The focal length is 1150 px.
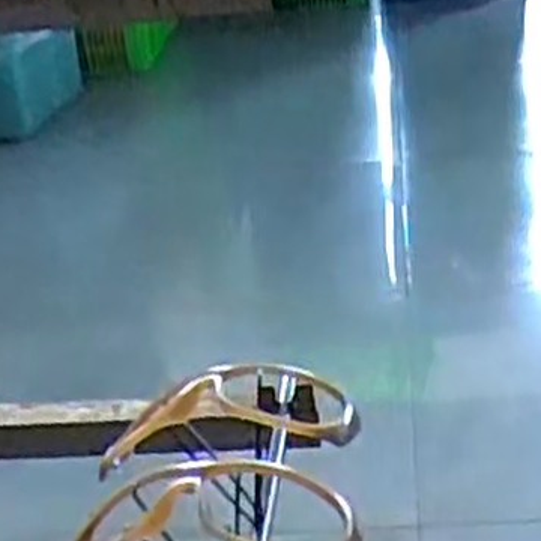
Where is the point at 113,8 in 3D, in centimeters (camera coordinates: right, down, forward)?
(-6.8, -11.3, 51.0)

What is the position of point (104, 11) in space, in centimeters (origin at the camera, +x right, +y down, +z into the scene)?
(-7.3, -11.4, 51.8)

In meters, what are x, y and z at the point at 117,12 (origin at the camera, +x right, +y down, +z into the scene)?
(-0.066, -0.111, 0.509)

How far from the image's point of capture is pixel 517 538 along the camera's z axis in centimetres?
112.9

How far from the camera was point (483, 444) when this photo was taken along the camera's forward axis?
132.8cm

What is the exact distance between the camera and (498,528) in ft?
3.730

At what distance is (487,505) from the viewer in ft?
3.836

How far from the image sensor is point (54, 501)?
1174 millimetres

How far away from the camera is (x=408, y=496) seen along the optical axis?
1.184 metres

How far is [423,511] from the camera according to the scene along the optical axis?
1.155 metres

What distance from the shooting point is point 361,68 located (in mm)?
2273

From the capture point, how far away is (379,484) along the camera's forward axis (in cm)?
120.6
